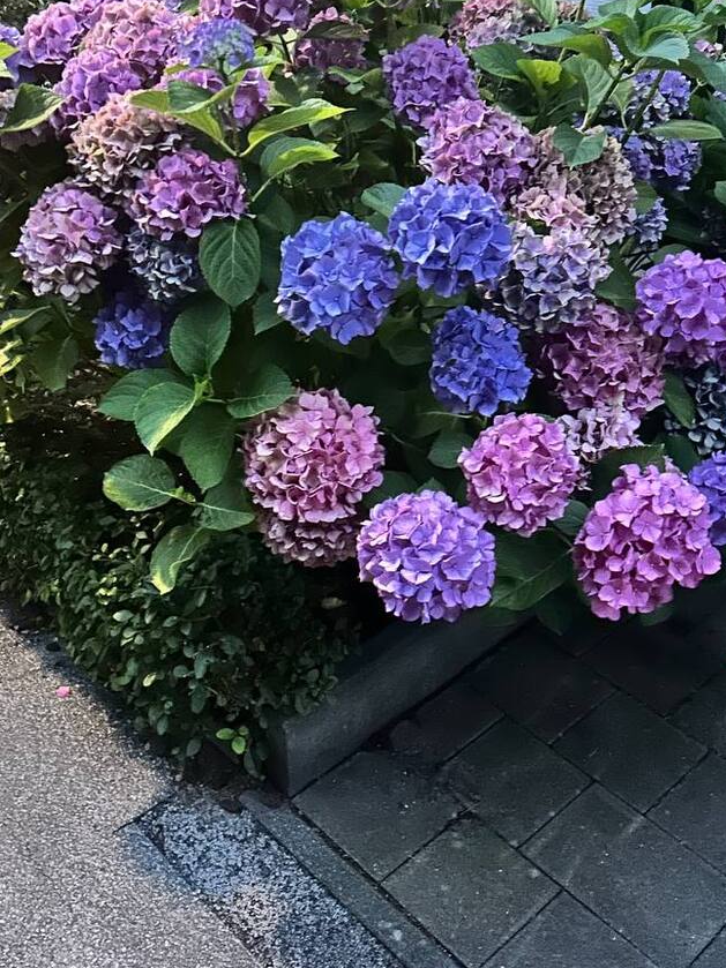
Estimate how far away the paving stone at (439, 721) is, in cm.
233.2
